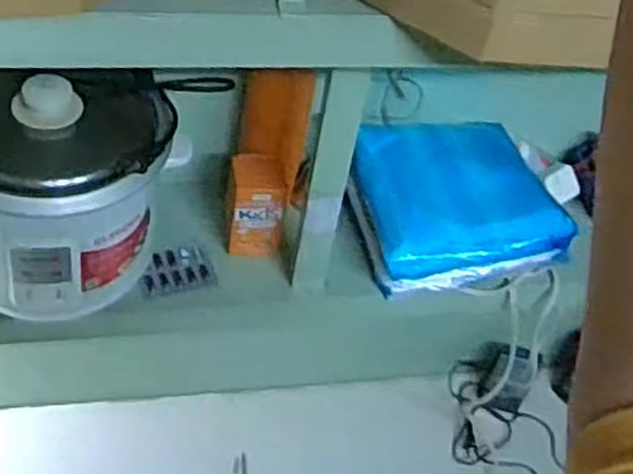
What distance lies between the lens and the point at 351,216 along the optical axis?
1.02 metres

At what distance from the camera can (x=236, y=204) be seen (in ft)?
3.06

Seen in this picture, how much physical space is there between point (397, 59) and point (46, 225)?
387 mm

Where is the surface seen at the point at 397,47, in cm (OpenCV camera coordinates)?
(5.9, -14.0, 59.3)

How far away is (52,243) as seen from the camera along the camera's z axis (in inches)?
30.48

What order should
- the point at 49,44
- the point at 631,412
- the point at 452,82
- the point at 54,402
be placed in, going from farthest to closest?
the point at 54,402
the point at 452,82
the point at 49,44
the point at 631,412

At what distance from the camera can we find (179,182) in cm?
98.1

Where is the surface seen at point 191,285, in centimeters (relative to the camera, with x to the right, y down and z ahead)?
(-14.8, 5.6, 95.0)

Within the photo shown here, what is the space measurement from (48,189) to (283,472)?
2.434ft

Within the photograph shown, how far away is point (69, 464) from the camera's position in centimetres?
128.5

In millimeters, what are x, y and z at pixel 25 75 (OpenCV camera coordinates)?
(-286, -159, 765)

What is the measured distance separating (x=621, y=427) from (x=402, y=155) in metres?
0.81

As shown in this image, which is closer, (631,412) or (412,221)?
(631,412)

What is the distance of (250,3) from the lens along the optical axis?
0.58 meters

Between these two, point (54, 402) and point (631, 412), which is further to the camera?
point (54, 402)

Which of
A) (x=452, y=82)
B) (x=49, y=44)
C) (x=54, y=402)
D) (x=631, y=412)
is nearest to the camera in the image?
(x=631, y=412)

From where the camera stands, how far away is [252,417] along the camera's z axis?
53.75 inches

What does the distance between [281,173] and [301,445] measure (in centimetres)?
58.8

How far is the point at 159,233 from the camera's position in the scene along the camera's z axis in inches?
37.65

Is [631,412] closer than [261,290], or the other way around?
[631,412]

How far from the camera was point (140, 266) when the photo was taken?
3.053 ft

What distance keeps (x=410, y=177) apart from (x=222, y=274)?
0.844 feet
